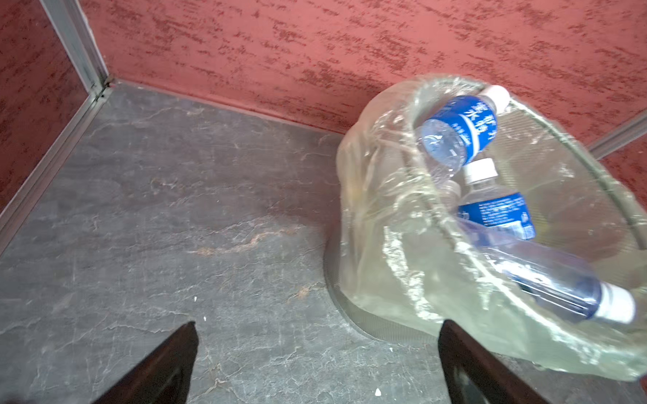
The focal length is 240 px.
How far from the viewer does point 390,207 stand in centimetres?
16.9

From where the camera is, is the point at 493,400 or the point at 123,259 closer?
the point at 493,400

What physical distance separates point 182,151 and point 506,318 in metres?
0.493

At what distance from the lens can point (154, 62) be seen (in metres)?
0.468

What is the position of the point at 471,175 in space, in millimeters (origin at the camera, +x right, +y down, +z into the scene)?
(168, -28, 282)

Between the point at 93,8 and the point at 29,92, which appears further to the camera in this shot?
the point at 93,8

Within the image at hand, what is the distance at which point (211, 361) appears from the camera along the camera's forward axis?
1.034 feet

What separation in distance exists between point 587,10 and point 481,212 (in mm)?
429

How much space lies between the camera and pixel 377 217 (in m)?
0.173

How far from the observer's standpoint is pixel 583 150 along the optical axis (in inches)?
11.07

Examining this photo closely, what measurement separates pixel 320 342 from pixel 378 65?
0.471 meters

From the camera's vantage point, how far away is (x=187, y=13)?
39.8 cm

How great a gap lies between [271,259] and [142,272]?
7.01 inches

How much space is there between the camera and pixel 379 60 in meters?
0.466

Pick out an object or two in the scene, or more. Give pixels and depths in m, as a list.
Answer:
- plastic bag [379, 221]: 0.172 m

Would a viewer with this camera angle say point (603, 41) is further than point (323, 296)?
Yes

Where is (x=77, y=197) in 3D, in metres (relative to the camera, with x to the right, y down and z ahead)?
(-0.365, -0.007, 0.352)

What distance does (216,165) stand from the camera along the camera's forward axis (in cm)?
44.9
